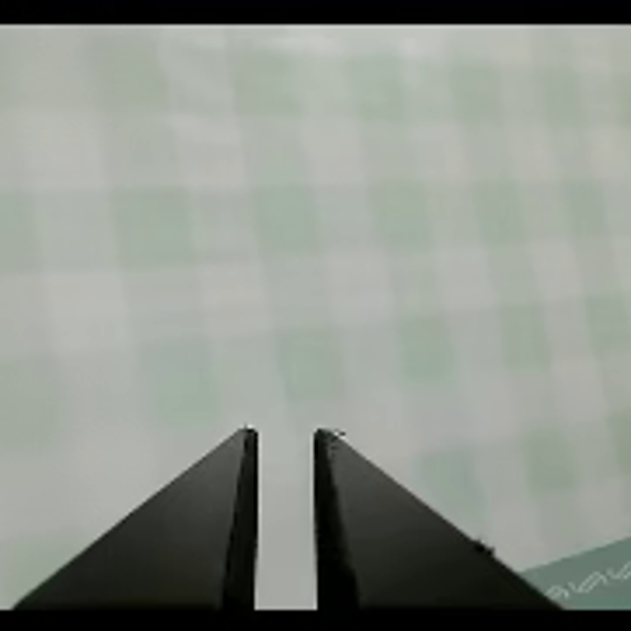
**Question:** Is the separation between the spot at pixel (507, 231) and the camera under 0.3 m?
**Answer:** no

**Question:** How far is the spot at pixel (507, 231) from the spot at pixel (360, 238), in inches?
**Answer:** 4.4 in

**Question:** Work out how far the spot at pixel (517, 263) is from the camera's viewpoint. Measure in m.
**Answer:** 0.539 m

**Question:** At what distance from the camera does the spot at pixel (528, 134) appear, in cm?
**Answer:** 56.3 cm

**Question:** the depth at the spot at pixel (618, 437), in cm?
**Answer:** 55.5 cm

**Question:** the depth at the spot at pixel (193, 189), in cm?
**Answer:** 43.6 cm

